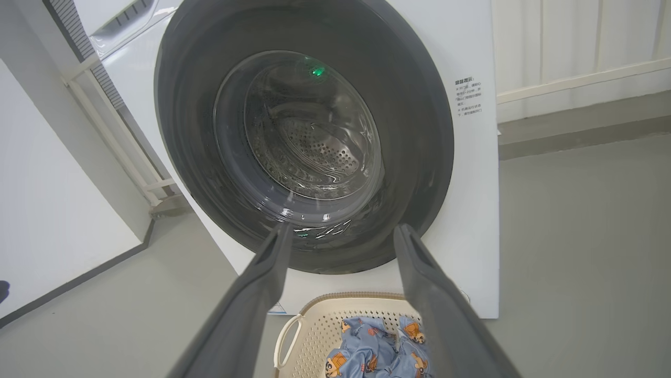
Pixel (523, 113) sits 120 cm from the camera.
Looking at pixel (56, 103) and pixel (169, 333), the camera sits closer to pixel (169, 333).
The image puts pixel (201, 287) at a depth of 101 cm.
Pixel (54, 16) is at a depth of 137 cm.
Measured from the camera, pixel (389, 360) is 49 cm away.
